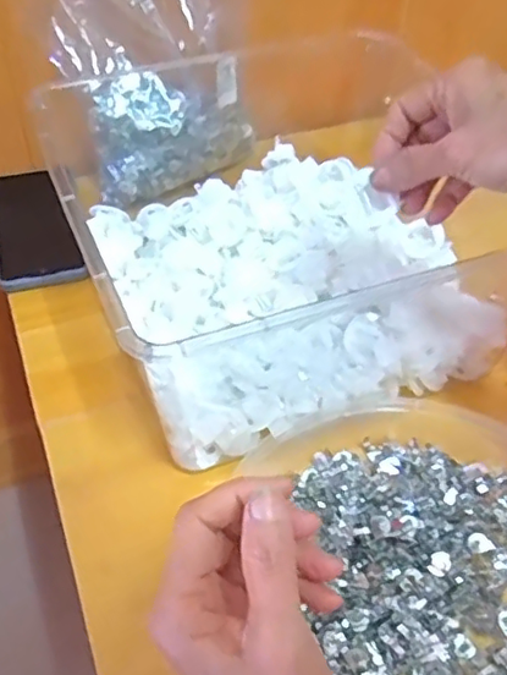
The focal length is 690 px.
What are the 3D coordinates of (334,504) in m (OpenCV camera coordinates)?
(0.051, 0.105, 0.425)

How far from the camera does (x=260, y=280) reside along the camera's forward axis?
545 millimetres

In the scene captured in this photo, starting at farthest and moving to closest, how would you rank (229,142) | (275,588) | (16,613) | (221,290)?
(16,613) > (229,142) > (221,290) > (275,588)

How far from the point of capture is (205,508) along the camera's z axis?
0.854 feet

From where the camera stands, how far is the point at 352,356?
48.6 cm

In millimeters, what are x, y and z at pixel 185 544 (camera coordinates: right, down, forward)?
(-26, 78, 252)

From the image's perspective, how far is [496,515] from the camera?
42.9cm

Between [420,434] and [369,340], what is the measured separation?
0.074 metres

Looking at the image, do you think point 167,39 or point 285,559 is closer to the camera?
point 285,559

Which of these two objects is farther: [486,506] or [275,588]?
[486,506]

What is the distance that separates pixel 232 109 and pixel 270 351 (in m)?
0.276

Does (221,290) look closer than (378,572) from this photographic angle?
No

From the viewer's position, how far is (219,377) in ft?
1.544

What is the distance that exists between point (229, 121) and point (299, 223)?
0.480 ft

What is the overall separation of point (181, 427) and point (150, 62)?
328 millimetres

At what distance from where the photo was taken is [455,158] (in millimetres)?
359

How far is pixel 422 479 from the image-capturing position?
0.440 meters

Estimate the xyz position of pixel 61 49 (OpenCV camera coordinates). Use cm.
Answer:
(-16.2, -24.2, 59.8)

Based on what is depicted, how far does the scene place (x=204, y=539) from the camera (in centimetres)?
25.7

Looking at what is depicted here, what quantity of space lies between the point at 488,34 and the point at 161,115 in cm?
43.0

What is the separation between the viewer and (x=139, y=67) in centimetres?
59.9

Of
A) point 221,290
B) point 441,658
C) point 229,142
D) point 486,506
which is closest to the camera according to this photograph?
point 441,658

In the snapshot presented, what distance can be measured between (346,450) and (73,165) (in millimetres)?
403
